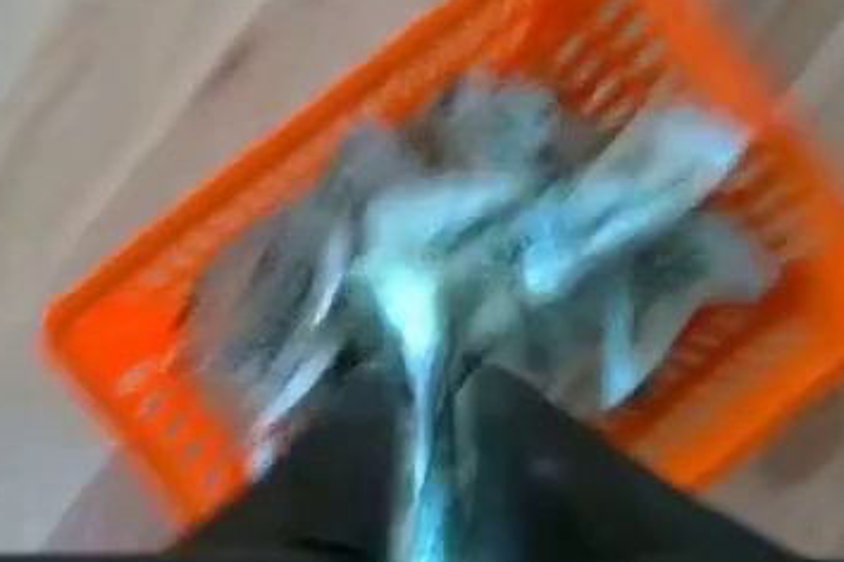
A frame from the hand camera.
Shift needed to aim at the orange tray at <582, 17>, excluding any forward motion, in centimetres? Right 4.0cm / up 5.0cm
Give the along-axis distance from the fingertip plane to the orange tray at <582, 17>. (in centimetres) 10.0cm
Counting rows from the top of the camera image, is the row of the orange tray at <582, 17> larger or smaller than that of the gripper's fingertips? Smaller
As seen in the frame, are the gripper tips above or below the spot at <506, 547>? Above
